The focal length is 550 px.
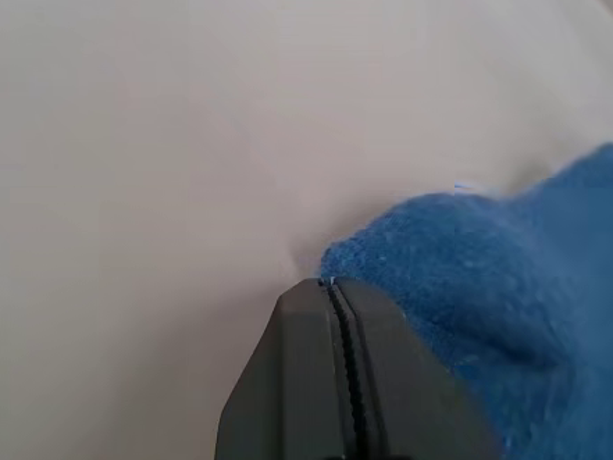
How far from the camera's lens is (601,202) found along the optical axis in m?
0.16

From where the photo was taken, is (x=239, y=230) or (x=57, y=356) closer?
(x=57, y=356)

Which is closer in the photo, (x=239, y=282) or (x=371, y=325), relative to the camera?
(x=371, y=325)

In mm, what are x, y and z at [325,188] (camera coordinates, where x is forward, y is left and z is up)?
(125, -4, 9)

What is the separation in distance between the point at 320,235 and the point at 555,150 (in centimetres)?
13.2

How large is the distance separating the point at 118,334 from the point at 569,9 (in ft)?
1.11

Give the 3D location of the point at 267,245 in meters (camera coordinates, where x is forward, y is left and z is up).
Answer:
(0.112, 0.008, -0.003)

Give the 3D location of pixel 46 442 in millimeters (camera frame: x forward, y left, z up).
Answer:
(74, 37, -30)

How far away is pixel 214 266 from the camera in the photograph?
0.341ft

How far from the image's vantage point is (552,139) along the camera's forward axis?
213 mm

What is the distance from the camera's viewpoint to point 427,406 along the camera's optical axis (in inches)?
2.48

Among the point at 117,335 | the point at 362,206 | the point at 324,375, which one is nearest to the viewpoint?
the point at 324,375

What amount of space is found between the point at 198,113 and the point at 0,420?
0.253 ft

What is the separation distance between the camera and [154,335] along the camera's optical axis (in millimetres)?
90

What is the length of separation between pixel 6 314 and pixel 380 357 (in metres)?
0.06

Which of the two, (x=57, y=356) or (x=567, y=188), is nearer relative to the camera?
(x=57, y=356)

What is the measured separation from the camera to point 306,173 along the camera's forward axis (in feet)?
0.41

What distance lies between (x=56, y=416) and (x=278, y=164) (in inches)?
2.81

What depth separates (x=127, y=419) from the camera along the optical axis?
0.08m

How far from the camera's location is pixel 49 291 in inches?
3.39

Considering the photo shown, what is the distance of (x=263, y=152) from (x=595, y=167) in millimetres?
113

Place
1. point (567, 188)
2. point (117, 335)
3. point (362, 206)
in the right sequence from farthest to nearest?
point (567, 188), point (362, 206), point (117, 335)

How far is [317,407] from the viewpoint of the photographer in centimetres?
6.2
